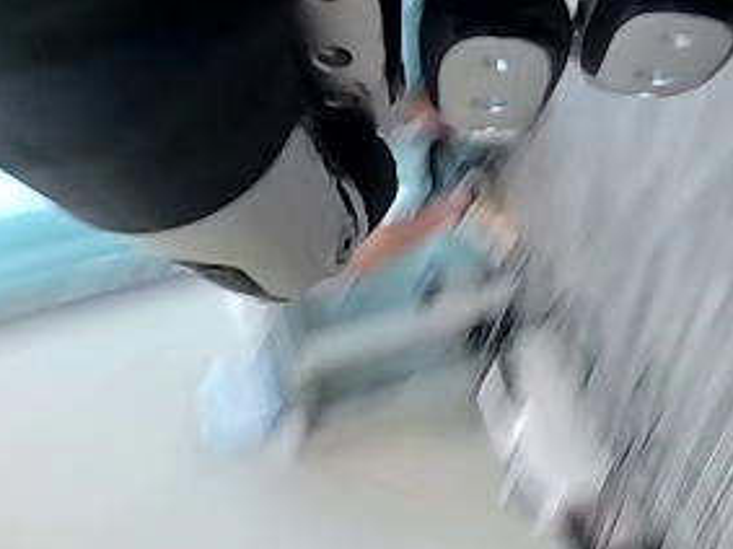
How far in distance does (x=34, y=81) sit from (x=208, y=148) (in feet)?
0.102

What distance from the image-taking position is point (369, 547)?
167.3 centimetres

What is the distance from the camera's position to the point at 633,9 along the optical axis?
0.115m

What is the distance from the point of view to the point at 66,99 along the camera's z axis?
73mm

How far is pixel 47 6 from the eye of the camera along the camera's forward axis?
6.2 cm

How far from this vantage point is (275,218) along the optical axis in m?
0.129

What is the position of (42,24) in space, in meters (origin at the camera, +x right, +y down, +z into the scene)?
(-0.026, -0.020, 0.064)

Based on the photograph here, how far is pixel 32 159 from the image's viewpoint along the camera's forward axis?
0.263 feet

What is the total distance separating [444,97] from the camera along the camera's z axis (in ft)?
0.448

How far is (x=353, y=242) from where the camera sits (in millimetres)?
150

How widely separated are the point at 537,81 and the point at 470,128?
0.67 inches

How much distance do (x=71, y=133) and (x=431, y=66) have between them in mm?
72

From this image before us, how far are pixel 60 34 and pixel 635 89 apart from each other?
100mm

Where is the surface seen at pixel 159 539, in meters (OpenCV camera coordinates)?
(-0.432, 0.555, 1.737)

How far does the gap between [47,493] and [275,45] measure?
76.76 inches

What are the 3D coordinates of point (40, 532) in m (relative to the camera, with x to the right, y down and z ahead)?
(-0.693, 0.547, 1.782)

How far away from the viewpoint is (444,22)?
12.6cm
